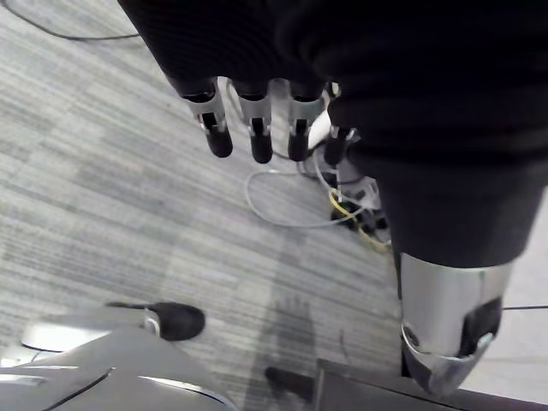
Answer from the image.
Depth reading at the spot at (517, 312)? 23.9 inches
Would the spot at (455, 342) be farther from the viewpoint than the spot at (53, 168)? True or false? False
What's the range from the camera to the spot at (132, 133)? 25.3 inches
the depth at the spot at (117, 86)? 26.1 inches
Please identify which of the spot at (148, 165) and the spot at (286, 208) is nearest the camera. The spot at (148, 165)
